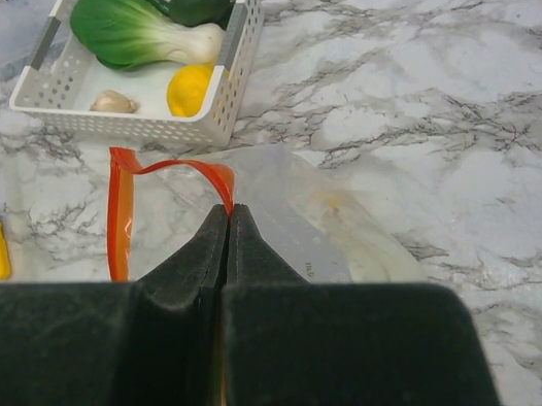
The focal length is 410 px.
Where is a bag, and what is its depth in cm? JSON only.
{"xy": [311, 220], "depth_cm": 38.6}
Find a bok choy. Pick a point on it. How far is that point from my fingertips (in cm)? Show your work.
Where the fingertips would meet: at (232, 214), depth ≈ 14.9 cm
Bok choy: at (114, 24), depth ≈ 51.8 cm
Forward = object depth - fingertip depth = 51.8 - 14.9 = 36.9 cm
Right of the fingertips ≈ -16.6 cm
Down from the fingertips ≈ -19.5 cm
Straight-line distance = √(forward² + right² + down²) = √(36.9² + (-16.6)² + (-19.5)²) = 44.9 cm
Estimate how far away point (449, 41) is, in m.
0.420
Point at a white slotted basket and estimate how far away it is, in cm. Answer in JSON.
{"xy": [57, 97], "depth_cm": 56.1}
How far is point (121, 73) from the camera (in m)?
0.574
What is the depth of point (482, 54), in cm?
40.2
